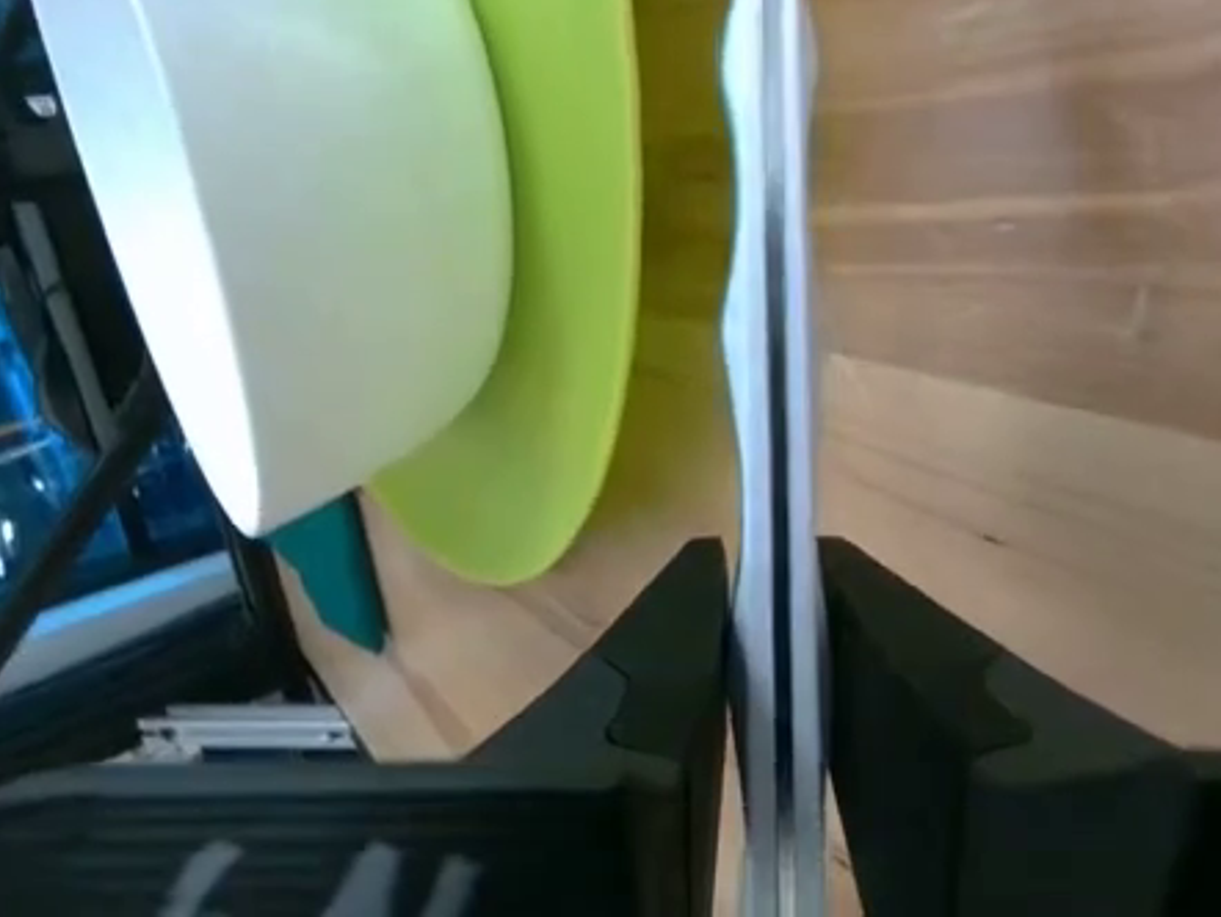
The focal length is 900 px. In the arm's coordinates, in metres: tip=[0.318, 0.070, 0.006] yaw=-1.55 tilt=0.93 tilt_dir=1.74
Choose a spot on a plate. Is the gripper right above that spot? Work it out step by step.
Plate: at (487, 498)
Spot straight below the gripper: (929, 498)
Offset right in the image ≈ -0.118 m
Offset up in the image ≈ -0.054 m
Image right, in the arm's axes = (cos(yaw), sin(yaw)) = (cos(-1.55), sin(-1.55)) = (0.021, -1.000)
Image up, in the arm's axes = (-sin(yaw), cos(yaw)) = (1.000, 0.021)
Move = offset right · image right + offset up · image up = -0.118 · (0.021, -1.000) + (-0.054) · (1.000, 0.021) = (-0.056, 0.117) m
Target = tip + move = (0.318, 0.070) + (-0.056, 0.117) = (0.262, 0.187) m
Distance to move = √((-0.056)² + 0.117²) = 0.130 m
Lined up (within 0.02 m)? 0.130 ≥ 0.02, so no
